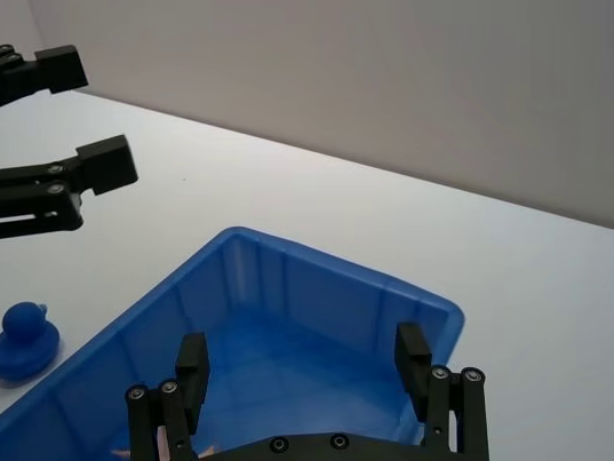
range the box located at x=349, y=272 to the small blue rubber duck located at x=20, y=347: 9.3in
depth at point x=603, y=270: 16.0in
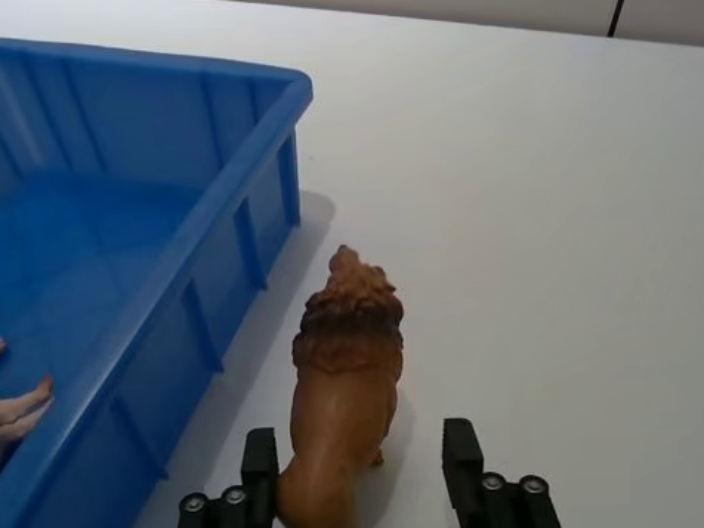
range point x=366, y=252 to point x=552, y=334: 3.7in
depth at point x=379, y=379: 6.6in
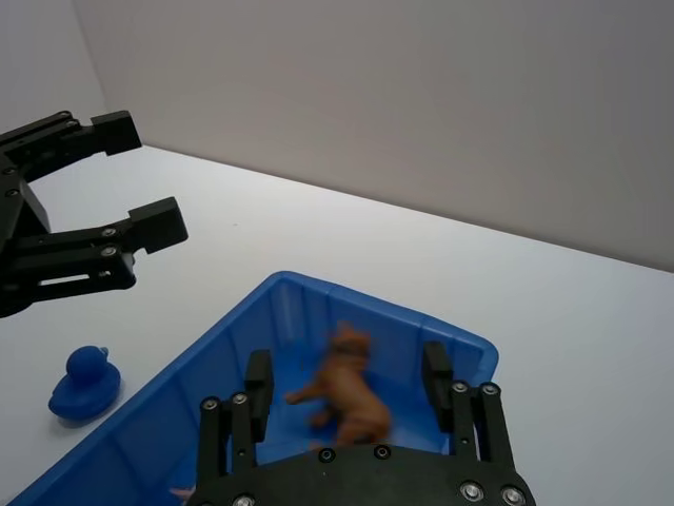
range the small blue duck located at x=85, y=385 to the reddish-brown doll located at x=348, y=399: 7.9in
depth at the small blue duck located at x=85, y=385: 12.2in
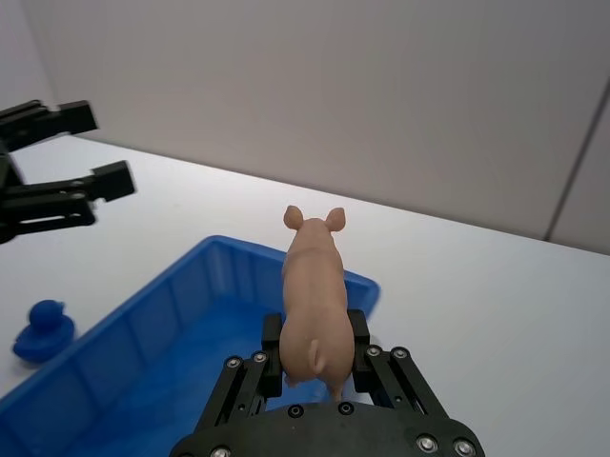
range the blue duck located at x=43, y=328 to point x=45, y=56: 27.1in
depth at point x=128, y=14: 24.3in
